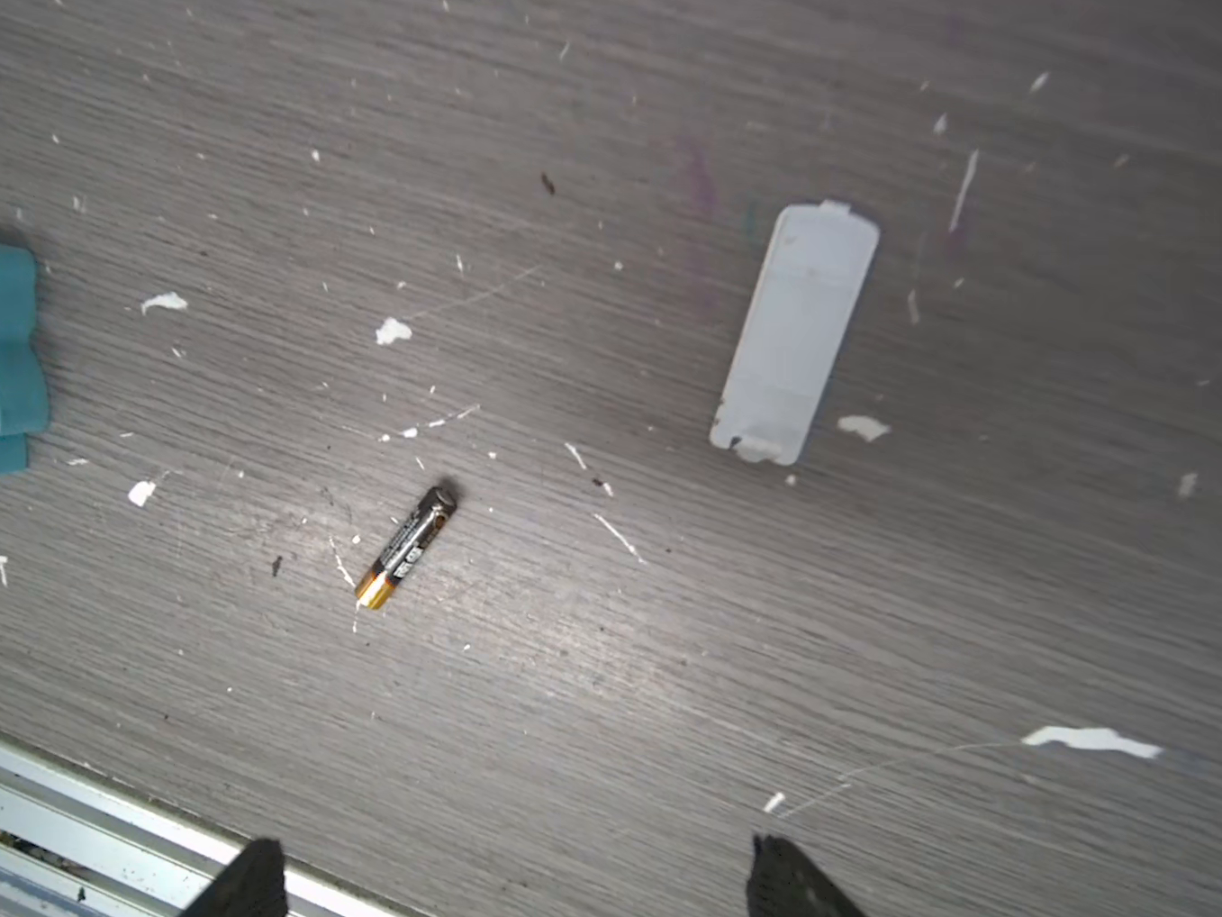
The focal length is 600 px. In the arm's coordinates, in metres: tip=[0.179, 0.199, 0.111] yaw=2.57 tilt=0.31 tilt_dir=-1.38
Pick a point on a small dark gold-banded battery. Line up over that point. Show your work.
Small dark gold-banded battery: pixel (413, 537)
Going straight down, the gripper lands at: (586, 611)
Offset right in the image ~ -0.053 m
Offset up in the image ~ 0.022 m
Image right, in the arm's axes = (cos(yaw), sin(yaw)) = (cos(2.57), sin(2.57)) = (-0.841, 0.541)
Image up, in the arm's axes = (-sin(yaw), cos(yaw)) = (-0.541, -0.841)
Move = offset right * image right + offset up * image up = -0.053 * (-0.841, 0.541) + 0.022 * (-0.541, -0.841) = (0.033, -0.047) m
Target = tip + move = (0.179, 0.199) + (0.033, -0.047) = (0.212, 0.152) m
Distance to move = sqrt(0.033**2 + (-0.047)**2) = 0.057 m
Already lined up (within 0.02 m)? 0.057 >= 0.02, so no
